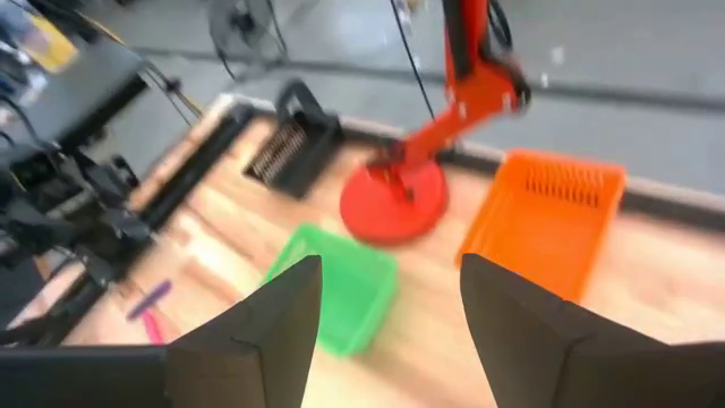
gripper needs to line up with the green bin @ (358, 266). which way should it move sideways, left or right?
left
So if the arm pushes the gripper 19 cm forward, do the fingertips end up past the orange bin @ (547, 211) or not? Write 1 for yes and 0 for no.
0
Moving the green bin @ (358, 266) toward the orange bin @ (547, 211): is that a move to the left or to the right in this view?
right
